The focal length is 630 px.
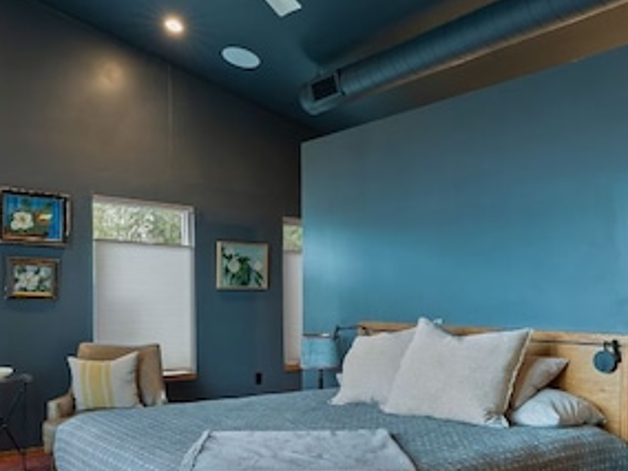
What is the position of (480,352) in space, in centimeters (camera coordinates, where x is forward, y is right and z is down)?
(306, 85, 60)

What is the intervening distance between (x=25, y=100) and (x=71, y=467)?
11.9 ft

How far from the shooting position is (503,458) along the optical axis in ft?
7.54

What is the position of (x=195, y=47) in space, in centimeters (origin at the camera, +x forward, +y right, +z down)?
(593, -102, -161)

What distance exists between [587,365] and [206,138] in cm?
450

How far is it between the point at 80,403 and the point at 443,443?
3.46 metres

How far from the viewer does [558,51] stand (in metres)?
4.42

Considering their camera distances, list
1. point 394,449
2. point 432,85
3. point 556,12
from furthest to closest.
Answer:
1. point 432,85
2. point 556,12
3. point 394,449

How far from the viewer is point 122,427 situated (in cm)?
284

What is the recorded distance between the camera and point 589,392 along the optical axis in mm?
3076

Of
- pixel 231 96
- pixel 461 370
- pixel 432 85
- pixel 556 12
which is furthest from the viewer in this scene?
pixel 231 96

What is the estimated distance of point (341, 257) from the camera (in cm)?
505

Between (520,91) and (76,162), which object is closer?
(520,91)

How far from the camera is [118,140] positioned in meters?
5.99

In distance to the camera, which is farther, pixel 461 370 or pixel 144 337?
pixel 144 337

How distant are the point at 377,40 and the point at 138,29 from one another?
7.12 feet

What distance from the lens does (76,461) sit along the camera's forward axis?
2.88 meters

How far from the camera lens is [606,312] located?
3178 millimetres

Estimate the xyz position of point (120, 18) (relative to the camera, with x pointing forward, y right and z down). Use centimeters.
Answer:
(571, -159, -176)

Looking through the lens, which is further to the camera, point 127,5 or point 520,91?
point 127,5

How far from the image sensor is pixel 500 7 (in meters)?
3.89

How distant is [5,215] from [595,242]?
4473 millimetres

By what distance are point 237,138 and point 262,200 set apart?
67 cm
